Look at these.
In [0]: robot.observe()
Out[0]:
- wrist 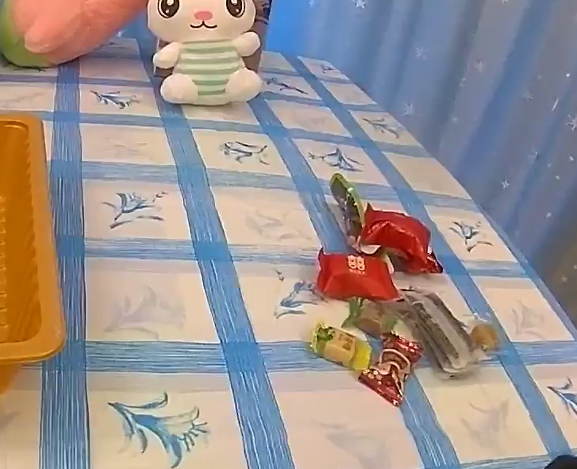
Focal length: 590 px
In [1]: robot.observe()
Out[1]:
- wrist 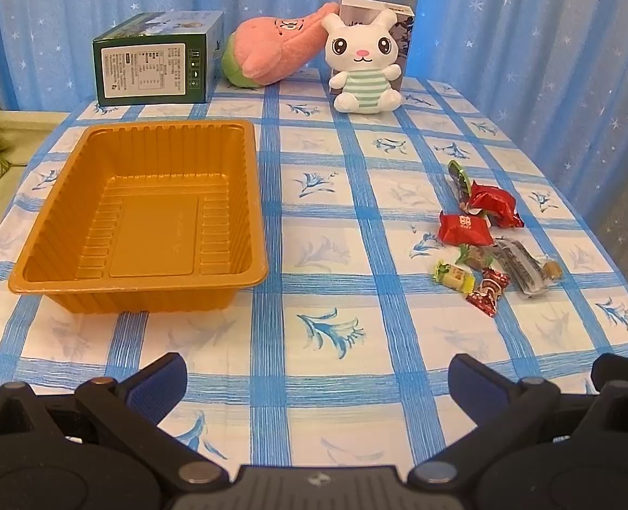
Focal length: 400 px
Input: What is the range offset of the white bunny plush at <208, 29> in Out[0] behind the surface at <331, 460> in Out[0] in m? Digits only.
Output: 0.307
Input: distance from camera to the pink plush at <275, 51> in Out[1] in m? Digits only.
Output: 0.653
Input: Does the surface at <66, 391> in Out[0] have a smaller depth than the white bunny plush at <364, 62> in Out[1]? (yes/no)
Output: yes
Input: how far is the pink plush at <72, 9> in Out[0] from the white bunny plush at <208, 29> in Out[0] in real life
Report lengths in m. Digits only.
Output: 0.169
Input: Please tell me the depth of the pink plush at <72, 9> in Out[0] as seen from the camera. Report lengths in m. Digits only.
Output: 0.652
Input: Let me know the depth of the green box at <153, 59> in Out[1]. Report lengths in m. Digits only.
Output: 0.582
